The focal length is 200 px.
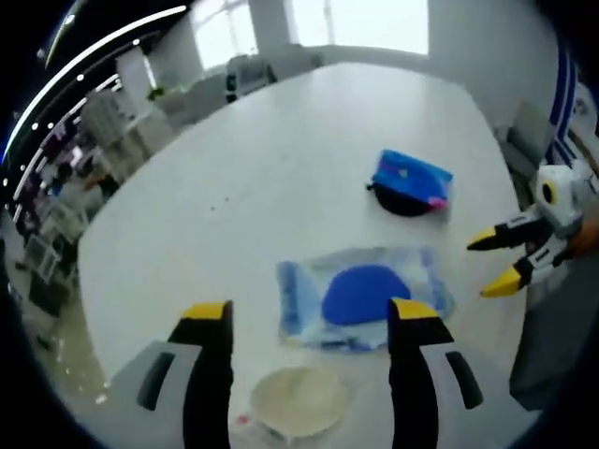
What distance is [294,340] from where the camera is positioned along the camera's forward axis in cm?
22.6

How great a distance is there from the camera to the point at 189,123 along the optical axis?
2515mm

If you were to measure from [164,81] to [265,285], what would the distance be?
216.81 inches

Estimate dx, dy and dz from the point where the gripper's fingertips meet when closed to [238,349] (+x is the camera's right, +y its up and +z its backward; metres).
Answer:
(-0.085, -0.115, -0.080)

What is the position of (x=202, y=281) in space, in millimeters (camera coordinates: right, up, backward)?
(-181, -106, -301)

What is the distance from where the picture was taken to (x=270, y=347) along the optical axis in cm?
21.4

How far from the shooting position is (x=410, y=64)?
182.7cm

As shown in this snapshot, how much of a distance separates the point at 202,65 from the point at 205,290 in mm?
5117

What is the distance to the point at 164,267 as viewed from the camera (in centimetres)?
31.7

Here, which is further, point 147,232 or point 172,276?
point 147,232

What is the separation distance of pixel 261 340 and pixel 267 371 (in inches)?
1.90

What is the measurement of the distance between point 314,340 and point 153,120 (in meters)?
3.485

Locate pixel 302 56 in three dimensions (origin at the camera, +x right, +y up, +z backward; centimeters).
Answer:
(-7.1, 299.2, -271.7)

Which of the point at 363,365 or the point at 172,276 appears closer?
the point at 363,365

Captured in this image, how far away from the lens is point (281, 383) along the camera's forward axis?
0.558 feet

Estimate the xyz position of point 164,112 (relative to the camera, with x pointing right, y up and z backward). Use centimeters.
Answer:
(-226.4, 171.1, -219.9)

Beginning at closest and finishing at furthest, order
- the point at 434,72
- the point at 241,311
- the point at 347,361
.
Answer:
the point at 347,361 < the point at 241,311 < the point at 434,72

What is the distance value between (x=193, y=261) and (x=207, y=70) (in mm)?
4916

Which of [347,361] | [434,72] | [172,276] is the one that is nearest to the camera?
[347,361]

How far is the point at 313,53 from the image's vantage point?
2671 millimetres

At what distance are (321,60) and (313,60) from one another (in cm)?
16.4

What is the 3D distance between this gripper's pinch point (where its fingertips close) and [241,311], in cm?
18.4

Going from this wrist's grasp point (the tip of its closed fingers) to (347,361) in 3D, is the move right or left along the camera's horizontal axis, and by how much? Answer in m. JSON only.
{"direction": "right", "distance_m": 0.054}

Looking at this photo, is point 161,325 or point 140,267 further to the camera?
point 140,267

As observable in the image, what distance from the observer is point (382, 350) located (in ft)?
0.681

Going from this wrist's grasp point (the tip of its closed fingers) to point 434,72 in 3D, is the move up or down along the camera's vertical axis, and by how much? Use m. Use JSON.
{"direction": "up", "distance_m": 1.997}

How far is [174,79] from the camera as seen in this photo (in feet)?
9.879
